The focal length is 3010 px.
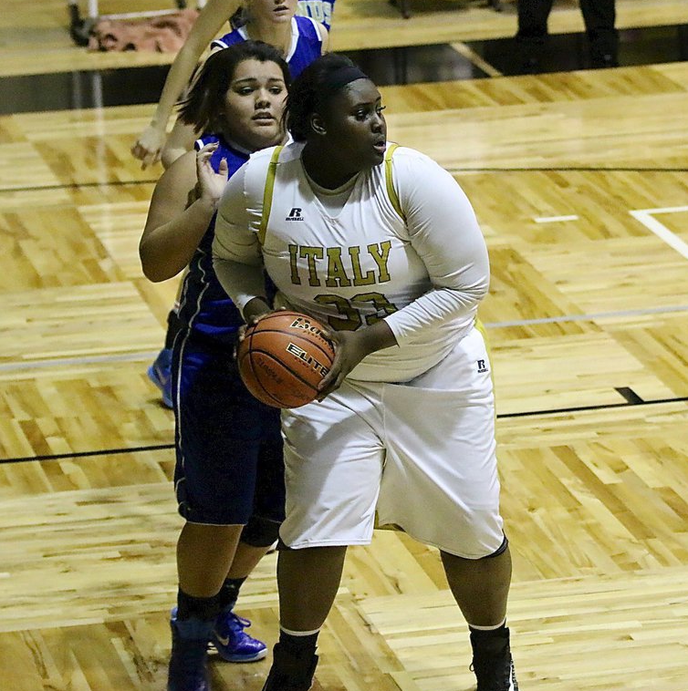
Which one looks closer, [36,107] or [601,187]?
[601,187]

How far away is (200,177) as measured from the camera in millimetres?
5574

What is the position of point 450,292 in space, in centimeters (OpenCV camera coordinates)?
(19, -9, 528)

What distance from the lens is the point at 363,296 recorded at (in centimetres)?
537

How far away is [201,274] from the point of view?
588 cm

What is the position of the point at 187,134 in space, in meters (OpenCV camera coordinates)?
(-0.34, -0.46, 6.54)

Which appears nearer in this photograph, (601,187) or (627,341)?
(627,341)

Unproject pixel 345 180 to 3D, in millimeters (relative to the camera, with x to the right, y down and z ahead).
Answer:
(2, -291, 5327)

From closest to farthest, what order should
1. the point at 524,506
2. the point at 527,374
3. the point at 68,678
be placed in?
the point at 68,678
the point at 524,506
the point at 527,374

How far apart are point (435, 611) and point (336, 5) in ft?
44.4

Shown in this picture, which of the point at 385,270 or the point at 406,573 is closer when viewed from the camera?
the point at 385,270

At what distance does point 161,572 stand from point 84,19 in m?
12.4

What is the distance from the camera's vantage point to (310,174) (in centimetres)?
534

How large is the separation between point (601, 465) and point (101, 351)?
2.43m

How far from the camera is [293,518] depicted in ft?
18.1

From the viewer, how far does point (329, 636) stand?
6.75 meters

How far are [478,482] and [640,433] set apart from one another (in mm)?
3206

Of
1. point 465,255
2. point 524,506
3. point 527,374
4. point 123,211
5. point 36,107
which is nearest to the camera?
point 465,255

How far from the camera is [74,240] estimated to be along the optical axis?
12.2 m

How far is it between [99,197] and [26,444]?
4452 mm

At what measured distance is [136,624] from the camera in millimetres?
6932

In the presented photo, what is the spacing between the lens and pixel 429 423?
217 inches

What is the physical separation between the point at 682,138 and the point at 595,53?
9.68ft
